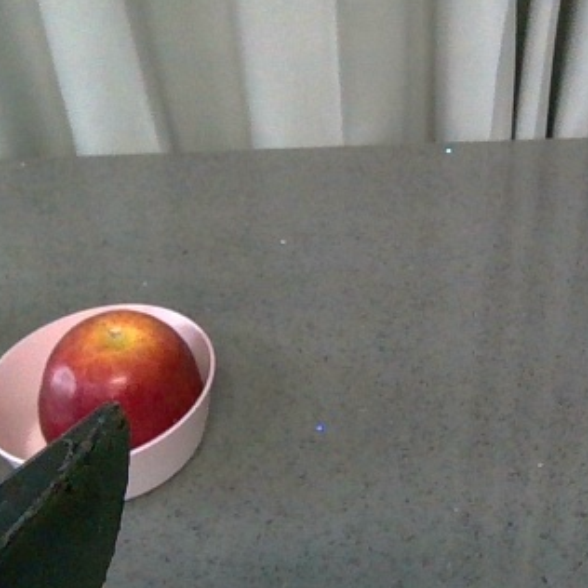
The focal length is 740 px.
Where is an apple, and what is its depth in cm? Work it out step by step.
Pixel: (120, 356)
Opposite edges: (44, 372), (202, 383)
Span in pixels = √((202 - 44)² + (383 - 372)²) = 158 px
True span ≈ 7.6 cm
Depth = focal length × true span / span in pixels = 740 × 7.6 / 158 = 35.6 cm
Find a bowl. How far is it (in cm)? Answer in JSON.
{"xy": [8, 399], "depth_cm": 38.7}
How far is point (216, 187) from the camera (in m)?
0.663
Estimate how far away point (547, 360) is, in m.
0.459
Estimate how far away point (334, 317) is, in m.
0.497
